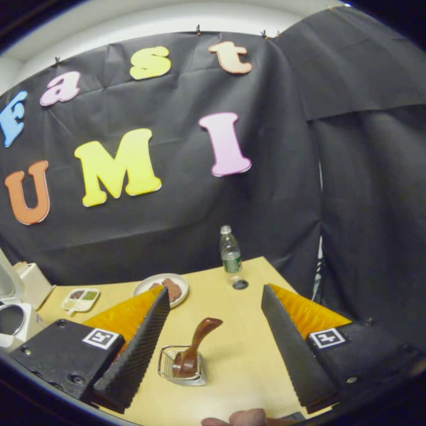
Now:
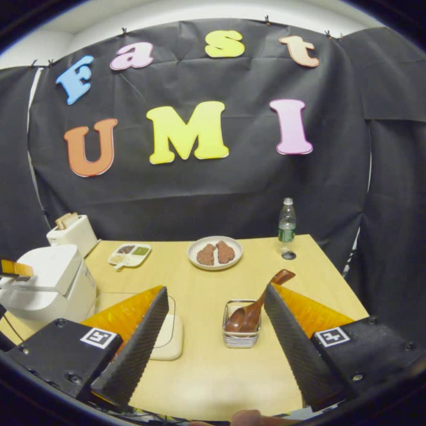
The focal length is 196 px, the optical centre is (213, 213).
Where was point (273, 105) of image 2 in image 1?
[203, 123]
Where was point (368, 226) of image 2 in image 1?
[329, 233]
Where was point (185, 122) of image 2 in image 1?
[113, 156]
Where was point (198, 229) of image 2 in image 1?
[143, 269]
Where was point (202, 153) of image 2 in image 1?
[133, 189]
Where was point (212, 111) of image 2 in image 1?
[138, 141]
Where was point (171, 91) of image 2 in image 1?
[97, 124]
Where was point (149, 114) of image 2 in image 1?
[77, 152]
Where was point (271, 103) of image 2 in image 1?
[200, 121]
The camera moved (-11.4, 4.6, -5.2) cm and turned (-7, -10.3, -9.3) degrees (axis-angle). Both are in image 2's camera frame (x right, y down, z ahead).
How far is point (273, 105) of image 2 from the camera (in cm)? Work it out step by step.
Match in image 1: (203, 123)
Lens distortion: too large to triangulate
Estimated depth ≈ 75.7 cm
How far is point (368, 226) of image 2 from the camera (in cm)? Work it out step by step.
Match in image 1: (329, 233)
Lens distortion: too large to triangulate
Estimated depth ≈ 82.1 cm
